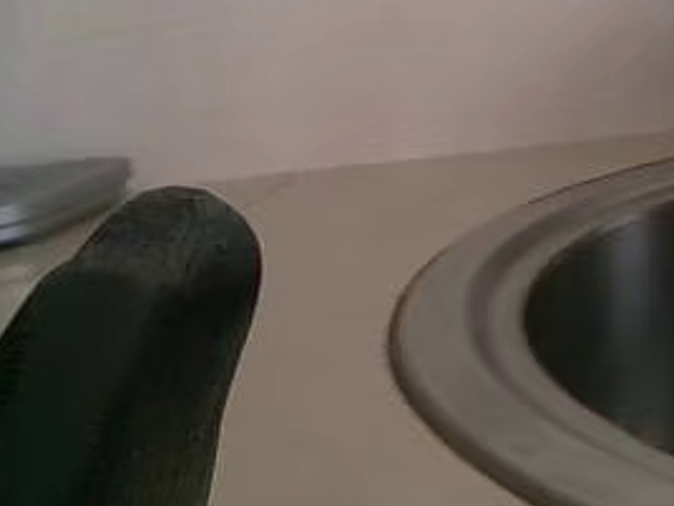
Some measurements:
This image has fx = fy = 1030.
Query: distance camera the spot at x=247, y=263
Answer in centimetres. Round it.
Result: 10
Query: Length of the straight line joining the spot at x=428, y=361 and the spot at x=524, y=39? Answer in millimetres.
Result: 349
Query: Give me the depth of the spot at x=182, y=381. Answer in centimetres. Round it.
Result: 8
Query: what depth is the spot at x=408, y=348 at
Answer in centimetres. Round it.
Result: 35
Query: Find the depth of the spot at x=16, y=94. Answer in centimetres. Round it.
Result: 75
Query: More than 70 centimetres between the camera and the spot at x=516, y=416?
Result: no
